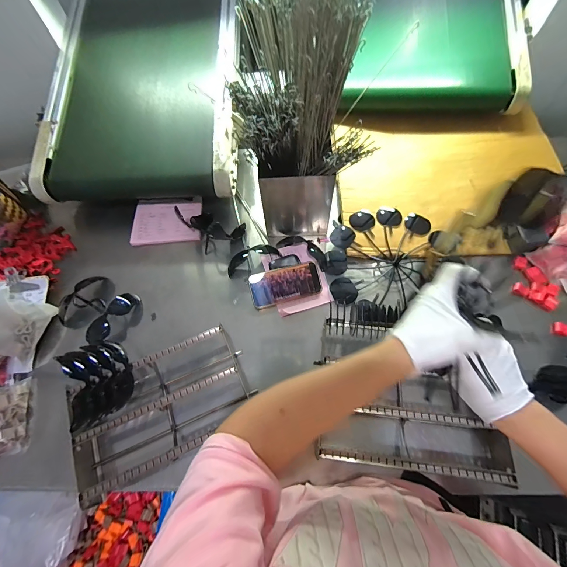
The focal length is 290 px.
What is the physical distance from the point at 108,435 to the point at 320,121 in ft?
2.515

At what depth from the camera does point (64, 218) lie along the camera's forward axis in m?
0.827

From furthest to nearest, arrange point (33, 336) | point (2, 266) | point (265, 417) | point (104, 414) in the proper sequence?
point (2, 266) > point (33, 336) > point (104, 414) > point (265, 417)

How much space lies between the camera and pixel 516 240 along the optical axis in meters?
0.678

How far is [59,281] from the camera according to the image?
0.717 metres

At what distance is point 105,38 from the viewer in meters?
0.831

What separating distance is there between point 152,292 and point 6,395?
13.11 inches

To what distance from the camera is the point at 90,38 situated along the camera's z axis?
0.820 meters

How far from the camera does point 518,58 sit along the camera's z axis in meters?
0.763

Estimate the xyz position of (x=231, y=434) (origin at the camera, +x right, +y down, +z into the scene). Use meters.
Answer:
(-0.058, 0.168, 0.327)

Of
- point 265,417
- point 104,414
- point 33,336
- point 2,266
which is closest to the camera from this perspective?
point 265,417

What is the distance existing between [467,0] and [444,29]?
0.427 ft

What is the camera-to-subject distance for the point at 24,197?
763mm

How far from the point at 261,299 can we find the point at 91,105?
26.94 inches

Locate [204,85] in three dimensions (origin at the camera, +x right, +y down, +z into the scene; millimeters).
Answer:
(-211, -528, 781)

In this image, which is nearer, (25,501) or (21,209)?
(25,501)

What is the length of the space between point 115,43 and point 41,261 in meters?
0.646

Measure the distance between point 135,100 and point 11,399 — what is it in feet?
2.451

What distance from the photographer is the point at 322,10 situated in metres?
0.446

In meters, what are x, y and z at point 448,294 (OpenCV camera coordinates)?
(0.184, 0.012, 0.326)

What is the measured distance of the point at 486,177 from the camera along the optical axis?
77.0cm

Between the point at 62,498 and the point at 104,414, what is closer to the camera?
the point at 104,414
